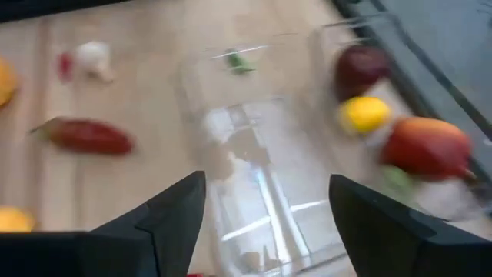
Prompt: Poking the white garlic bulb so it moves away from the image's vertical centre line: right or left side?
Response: right

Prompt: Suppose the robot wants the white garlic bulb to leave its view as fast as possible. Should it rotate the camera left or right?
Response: right

